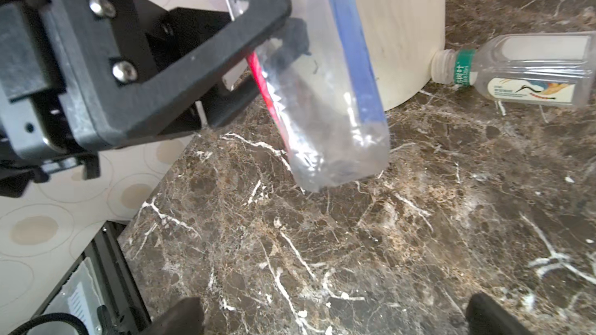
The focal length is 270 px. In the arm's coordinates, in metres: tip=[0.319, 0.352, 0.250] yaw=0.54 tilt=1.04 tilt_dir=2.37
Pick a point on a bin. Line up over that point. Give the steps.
Bin: at (405, 18)
Spot straight below the gripper: (424, 313)
Offset right in the image ≈ 0.041 m, ignoring height (the point only appears left of the landing spot because of the viewpoint)
Offset up in the image ≈ 0.249 m
Image right, in the arm's axes = (cos(yaw), sin(yaw)) = (cos(0.54), sin(0.54)) = (0.858, 0.514)
Image up, in the arm's axes = (-sin(yaw), cos(yaw)) = (-0.514, 0.858)
Move = offset right * image right + offset up * image up = 0.041 * (0.858, 0.514) + 0.249 * (-0.514, 0.858) = (-0.093, 0.235) m
New position = tip + move = (0.319, 0.352) + (-0.093, 0.235) = (0.226, 0.587) m
Length of the move = sqrt((-0.093)^2 + 0.235^2) = 0.253 m
Lined up to begin with (within 0.02 m)? 0.253 >= 0.02, so no
